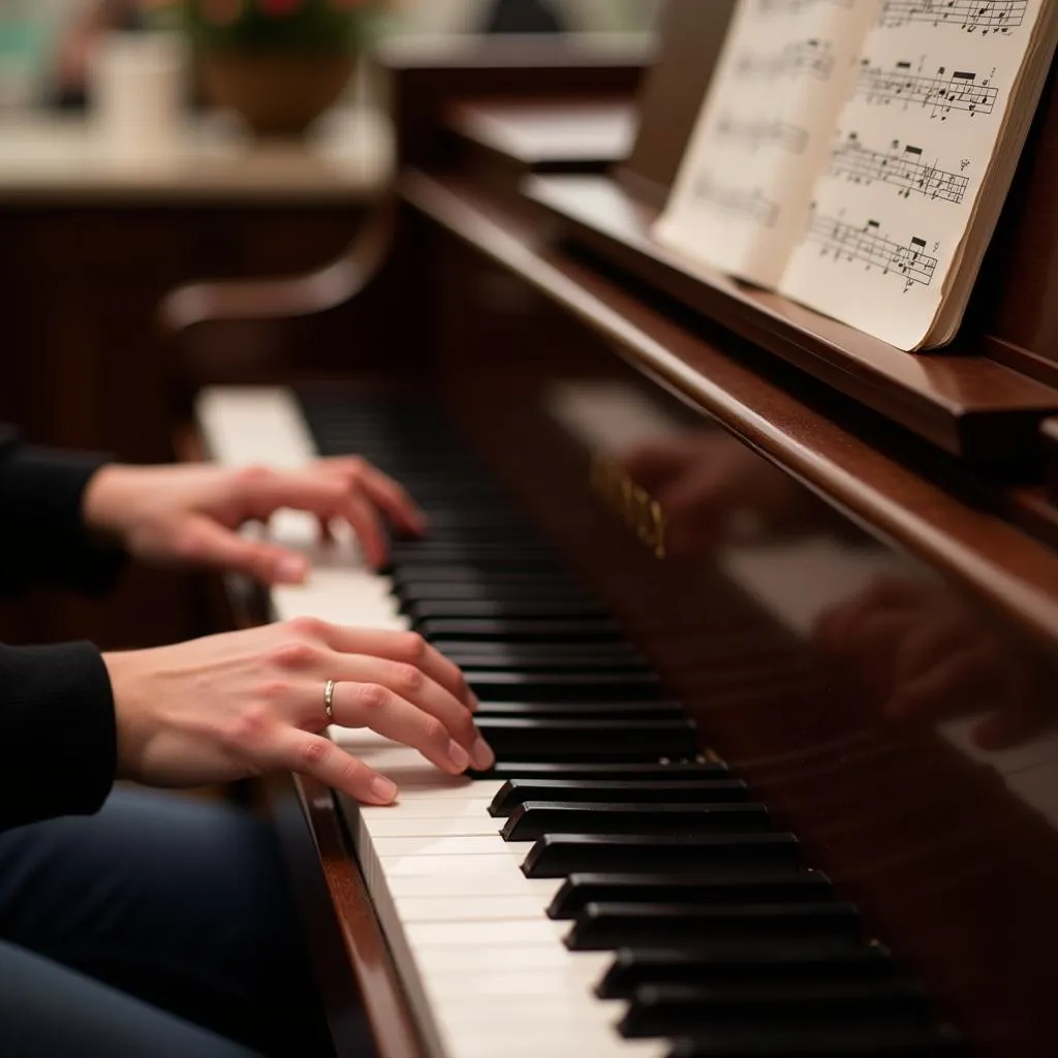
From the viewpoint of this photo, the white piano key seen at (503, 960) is 27.1 in away.
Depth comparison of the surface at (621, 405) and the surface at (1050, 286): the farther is the surface at (621, 405).
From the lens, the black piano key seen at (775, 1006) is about 26.1 in away.
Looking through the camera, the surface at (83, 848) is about 37.5 in away.
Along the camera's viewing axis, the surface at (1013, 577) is 25.2 in out.
